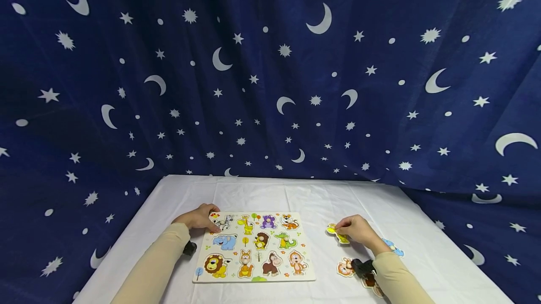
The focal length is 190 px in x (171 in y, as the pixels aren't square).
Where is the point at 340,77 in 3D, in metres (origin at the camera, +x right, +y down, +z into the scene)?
(0.212, -0.235, 0.552)

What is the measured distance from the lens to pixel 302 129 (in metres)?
0.675

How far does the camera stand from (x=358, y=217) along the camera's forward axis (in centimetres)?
54.2

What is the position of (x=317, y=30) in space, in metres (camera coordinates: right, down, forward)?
(0.128, -0.339, 0.487)

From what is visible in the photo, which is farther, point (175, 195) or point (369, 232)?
point (175, 195)

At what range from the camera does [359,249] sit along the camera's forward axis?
56.0 cm

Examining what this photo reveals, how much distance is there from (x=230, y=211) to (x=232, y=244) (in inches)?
4.94

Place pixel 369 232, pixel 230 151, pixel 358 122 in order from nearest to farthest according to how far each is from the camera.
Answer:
pixel 369 232
pixel 358 122
pixel 230 151

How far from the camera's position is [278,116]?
2.129 feet

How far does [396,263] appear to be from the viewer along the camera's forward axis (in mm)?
421

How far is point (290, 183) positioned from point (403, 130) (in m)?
0.446

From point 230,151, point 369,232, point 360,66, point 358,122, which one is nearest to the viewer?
point 369,232

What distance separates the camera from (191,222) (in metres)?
0.493

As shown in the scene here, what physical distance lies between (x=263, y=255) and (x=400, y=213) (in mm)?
514

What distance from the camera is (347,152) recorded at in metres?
0.722

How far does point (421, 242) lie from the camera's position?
58.5 cm

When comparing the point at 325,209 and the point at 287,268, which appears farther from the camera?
the point at 325,209

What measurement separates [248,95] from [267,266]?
54.1cm

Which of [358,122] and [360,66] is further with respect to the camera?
[358,122]

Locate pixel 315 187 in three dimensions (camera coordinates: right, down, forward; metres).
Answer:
(0.200, 0.162, 0.796)

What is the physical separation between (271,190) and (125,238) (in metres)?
0.480

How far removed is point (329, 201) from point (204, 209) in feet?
1.469

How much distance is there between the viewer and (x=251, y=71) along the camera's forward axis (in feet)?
1.774
